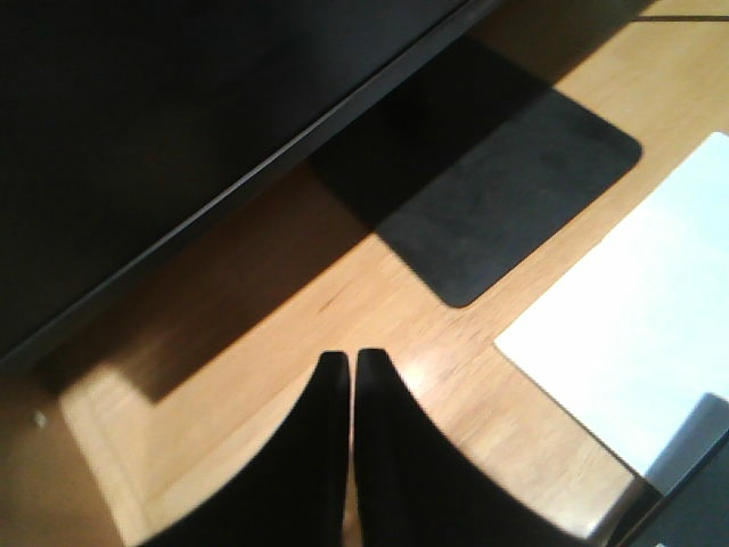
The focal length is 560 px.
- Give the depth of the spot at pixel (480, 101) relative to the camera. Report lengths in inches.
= 17.0
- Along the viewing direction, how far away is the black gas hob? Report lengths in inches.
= No black gas hob in this image
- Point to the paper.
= (638, 341)
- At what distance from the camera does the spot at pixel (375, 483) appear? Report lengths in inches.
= 3.0
